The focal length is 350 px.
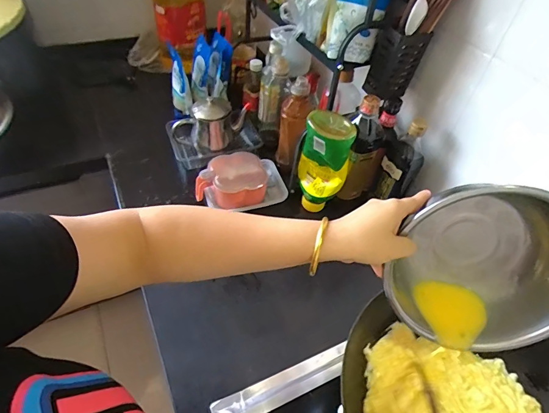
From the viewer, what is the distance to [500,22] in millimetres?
536

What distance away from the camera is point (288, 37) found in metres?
0.717

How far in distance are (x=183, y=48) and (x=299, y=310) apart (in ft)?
2.813

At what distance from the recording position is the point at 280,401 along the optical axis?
532 mm

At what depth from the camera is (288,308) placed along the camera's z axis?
650 millimetres

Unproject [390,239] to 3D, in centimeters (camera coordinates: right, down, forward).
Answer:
(11.5, 3.2, 35.2)

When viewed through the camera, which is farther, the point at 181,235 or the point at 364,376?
the point at 364,376

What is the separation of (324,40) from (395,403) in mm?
608

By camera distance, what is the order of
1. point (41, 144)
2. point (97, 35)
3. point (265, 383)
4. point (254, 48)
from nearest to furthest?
point (265, 383) < point (41, 144) < point (254, 48) < point (97, 35)

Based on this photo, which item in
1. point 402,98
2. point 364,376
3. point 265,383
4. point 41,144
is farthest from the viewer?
point 41,144

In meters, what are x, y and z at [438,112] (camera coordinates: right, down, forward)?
(0.308, -0.176, 0.664)

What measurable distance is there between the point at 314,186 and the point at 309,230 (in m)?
0.414

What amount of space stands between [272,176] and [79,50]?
0.735 meters

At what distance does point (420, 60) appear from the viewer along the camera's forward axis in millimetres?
647

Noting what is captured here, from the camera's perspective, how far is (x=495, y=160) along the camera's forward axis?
63.4 centimetres

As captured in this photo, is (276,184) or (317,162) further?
(276,184)

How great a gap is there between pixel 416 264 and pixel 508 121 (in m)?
0.329

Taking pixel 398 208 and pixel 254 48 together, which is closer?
pixel 398 208

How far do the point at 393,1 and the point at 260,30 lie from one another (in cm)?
42.5

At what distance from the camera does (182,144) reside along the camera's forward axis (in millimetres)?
911

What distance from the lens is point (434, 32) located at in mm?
609

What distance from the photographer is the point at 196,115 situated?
2.774 ft

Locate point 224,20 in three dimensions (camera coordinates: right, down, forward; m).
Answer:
(-0.140, -0.524, 1.001)
